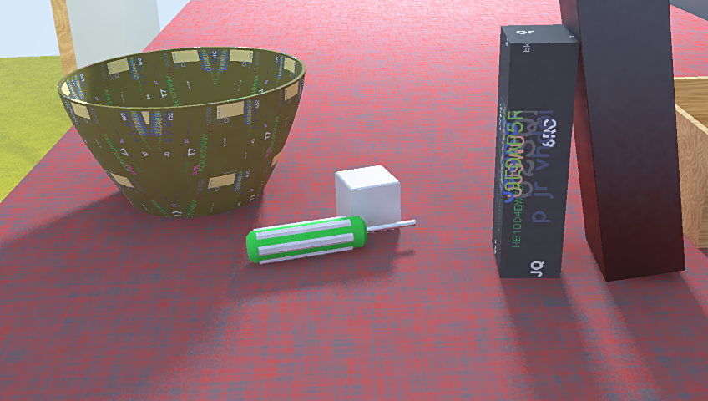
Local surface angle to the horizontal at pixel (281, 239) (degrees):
53
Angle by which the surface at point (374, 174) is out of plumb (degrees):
90
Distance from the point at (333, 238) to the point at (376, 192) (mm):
46
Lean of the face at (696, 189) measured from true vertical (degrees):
0
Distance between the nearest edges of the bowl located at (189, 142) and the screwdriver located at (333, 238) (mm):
59
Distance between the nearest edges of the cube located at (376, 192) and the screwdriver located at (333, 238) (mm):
4
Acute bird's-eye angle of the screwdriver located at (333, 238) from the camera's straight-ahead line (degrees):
75
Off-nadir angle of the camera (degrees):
67
